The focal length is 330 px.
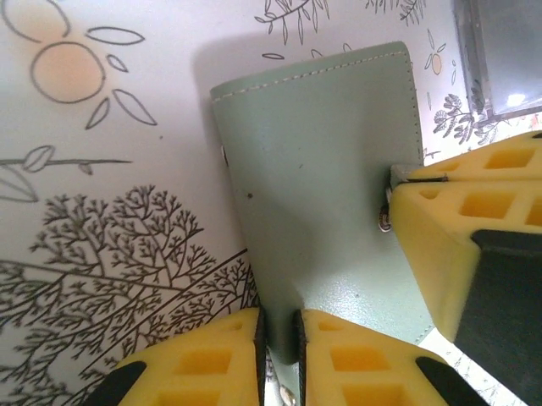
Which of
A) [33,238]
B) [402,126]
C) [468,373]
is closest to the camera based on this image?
[33,238]

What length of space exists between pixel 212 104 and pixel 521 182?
7.2cm

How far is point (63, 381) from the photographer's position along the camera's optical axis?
0.067m

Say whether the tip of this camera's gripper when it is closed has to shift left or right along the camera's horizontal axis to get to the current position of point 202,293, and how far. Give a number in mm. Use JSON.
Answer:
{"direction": "left", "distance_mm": 20}

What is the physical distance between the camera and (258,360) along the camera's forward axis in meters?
0.078

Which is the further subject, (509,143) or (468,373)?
(468,373)

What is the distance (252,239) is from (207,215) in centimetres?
1.3

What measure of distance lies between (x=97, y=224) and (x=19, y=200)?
1.4 centimetres

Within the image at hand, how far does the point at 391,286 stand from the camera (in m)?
0.117

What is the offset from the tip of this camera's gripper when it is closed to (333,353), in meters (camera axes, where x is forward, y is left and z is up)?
(-0.025, -0.011, 0.003)

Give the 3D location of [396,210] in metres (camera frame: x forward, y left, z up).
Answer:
(0.096, -0.036, -0.002)

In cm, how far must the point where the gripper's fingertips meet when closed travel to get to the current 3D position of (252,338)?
2.3

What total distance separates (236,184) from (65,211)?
0.038 m

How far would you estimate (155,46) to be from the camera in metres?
0.073

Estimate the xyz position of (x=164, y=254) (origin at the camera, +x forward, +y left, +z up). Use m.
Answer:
(0.078, 0.026, -0.012)

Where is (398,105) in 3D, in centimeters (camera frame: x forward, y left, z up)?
(11.1, -4.2, 3.3)

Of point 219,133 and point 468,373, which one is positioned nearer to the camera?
point 219,133

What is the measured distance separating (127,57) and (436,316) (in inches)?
3.69

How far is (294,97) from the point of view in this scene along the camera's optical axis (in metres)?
0.086

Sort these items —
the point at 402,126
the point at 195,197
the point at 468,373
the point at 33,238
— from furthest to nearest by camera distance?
the point at 468,373 → the point at 402,126 → the point at 195,197 → the point at 33,238

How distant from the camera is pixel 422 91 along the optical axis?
0.481 feet

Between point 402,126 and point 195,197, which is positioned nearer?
point 195,197

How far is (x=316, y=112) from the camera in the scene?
90mm

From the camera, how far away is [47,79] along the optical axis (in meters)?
0.061

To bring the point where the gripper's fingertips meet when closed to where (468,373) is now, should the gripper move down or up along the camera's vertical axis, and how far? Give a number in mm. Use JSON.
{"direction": "down", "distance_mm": 73}

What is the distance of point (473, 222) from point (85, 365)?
0.087m

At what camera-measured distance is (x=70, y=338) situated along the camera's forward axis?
67 millimetres
